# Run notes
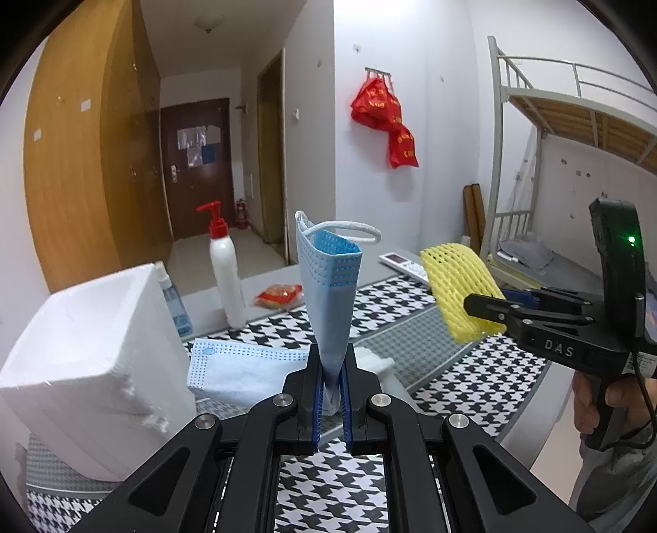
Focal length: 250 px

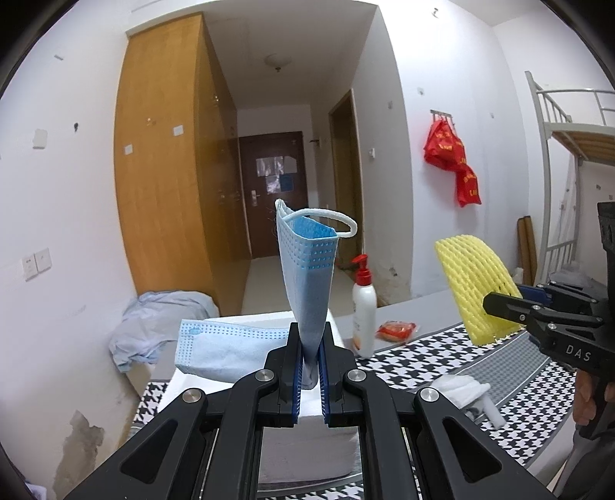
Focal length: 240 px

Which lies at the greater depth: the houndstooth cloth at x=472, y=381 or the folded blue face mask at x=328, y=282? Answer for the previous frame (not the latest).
The houndstooth cloth.
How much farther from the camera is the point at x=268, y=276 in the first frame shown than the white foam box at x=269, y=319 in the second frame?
9.6 inches.
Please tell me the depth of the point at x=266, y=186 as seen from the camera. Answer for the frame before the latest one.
102.6 inches.
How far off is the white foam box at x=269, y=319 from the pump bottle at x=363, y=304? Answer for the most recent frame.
6.9 inches.
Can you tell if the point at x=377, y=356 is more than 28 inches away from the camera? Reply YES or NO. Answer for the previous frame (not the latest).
NO.
